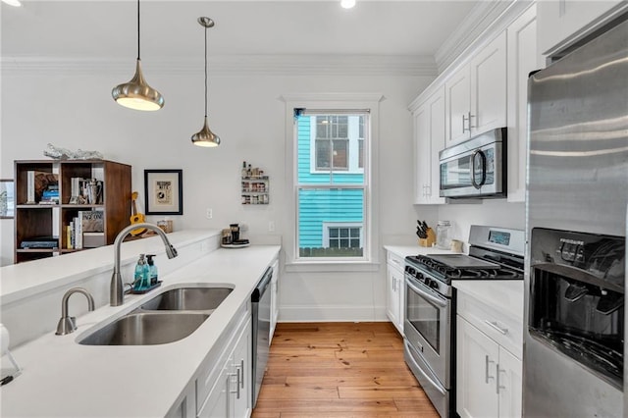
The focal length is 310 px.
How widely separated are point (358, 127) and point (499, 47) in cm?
187

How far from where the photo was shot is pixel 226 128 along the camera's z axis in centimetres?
358

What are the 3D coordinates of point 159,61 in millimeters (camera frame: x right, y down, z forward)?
(-1756, -1678, 3525)

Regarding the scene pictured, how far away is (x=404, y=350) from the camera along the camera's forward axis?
266cm

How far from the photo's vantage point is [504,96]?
1.88m

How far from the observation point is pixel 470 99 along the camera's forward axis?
7.49ft

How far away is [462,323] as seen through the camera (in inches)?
70.8

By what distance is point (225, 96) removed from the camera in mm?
3584

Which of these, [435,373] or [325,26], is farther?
[325,26]

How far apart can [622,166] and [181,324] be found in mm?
1652

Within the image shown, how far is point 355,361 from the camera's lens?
2686mm

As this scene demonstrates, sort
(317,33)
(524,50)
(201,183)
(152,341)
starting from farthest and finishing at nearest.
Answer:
(201,183) > (317,33) > (524,50) > (152,341)

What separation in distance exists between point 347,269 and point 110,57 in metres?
3.61

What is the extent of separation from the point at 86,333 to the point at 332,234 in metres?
2.80

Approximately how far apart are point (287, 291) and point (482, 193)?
2.34 m

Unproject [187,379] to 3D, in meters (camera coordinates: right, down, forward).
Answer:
(-0.33, 0.45, 0.81)

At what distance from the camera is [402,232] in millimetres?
3590

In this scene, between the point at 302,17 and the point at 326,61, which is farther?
the point at 326,61

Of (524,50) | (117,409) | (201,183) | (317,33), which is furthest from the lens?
(201,183)

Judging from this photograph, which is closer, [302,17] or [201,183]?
[302,17]

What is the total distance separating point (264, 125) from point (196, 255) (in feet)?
5.62

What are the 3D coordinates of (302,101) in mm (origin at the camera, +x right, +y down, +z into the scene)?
(-129, -1232, 3557)

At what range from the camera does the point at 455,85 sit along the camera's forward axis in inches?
98.7
